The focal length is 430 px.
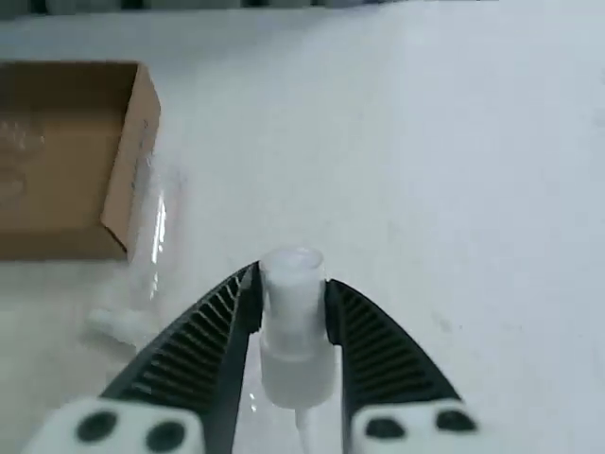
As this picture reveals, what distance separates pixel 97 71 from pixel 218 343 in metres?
0.333

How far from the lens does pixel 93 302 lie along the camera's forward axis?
1.029 feet

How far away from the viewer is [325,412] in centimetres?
27.9

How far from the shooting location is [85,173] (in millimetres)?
360

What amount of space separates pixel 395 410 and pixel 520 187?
0.333 m

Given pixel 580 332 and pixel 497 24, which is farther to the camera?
pixel 497 24

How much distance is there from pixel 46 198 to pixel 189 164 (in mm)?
116

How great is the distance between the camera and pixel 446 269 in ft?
1.065

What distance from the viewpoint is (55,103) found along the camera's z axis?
379mm

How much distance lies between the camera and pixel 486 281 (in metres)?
0.320

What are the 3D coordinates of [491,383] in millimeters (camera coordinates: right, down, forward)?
(120, 104, 285)

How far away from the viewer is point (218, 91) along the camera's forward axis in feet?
1.340

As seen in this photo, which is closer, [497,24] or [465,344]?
[465,344]

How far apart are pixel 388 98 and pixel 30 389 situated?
36.8 centimetres

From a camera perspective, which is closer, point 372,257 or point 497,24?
point 372,257

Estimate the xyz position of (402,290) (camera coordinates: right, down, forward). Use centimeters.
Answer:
(6.7, 4.7, 31.6)

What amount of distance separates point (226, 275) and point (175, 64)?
0.233 m

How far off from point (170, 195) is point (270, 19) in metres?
0.231

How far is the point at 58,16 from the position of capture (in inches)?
17.47

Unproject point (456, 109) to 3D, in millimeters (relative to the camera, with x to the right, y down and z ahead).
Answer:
(135, -110, 400)

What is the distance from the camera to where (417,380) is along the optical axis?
0.285 ft
